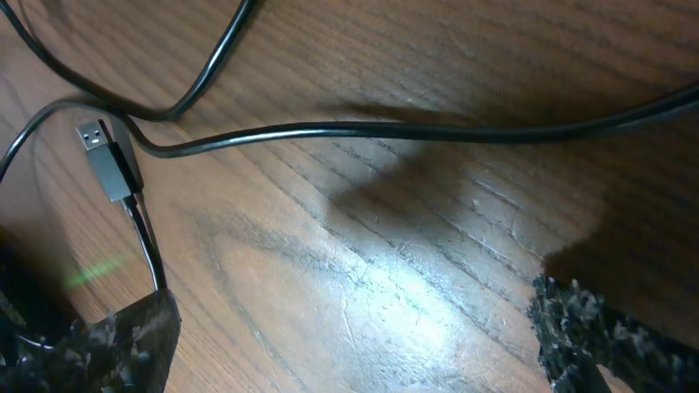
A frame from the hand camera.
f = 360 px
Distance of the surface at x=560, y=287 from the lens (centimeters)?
9.0 centimeters, roughly.
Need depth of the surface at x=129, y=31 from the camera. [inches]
Its depth is about 6.1 inches.
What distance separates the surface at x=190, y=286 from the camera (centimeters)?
Depth: 17.9 centimeters.
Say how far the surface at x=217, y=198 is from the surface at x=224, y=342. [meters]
About 0.076 meters, straight-line.
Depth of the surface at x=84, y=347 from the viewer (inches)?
Somewhere near 2.5 inches.
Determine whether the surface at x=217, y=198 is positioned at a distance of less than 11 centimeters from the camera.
no
